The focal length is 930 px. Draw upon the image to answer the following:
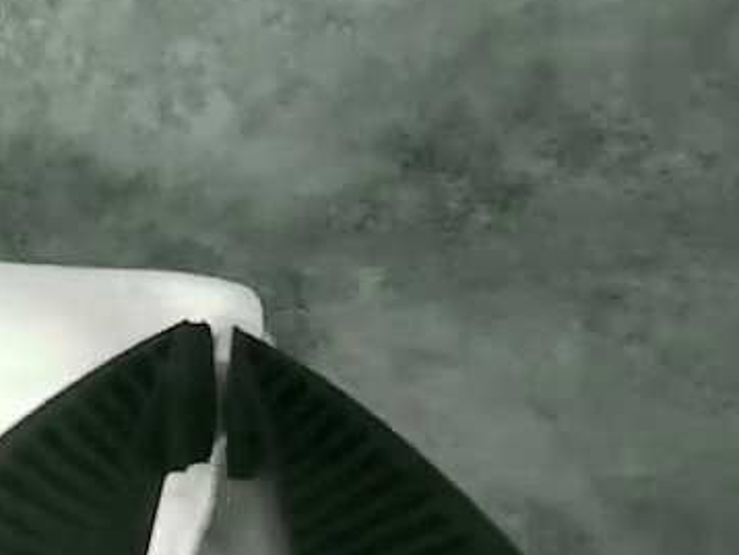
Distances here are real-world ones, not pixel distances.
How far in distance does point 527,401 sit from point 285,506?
0.275ft

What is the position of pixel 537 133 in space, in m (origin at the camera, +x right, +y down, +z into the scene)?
(0.028, -0.025, 0.162)

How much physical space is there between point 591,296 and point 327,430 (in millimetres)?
75

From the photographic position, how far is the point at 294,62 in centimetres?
15.3

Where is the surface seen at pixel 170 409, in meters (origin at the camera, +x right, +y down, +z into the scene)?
(-0.025, 0.017, 0.117)

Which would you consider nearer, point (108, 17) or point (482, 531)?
point (482, 531)

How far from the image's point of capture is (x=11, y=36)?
14.6 centimetres

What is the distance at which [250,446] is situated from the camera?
0.117 metres

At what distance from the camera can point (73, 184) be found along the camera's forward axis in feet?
0.505

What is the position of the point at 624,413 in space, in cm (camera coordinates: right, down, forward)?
(4.5, 2.4, 17.8)

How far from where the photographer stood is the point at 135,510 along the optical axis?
101mm

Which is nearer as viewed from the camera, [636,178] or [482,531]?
[482,531]

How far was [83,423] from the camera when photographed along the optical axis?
107 millimetres

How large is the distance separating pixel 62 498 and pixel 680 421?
0.120 m

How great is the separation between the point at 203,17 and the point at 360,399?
73mm

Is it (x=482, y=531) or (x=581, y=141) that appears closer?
(x=482, y=531)

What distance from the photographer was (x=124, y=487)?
0.326ft

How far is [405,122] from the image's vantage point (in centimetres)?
15.8

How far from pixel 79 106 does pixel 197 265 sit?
0.111ft

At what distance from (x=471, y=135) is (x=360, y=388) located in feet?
0.161

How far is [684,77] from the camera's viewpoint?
162 millimetres
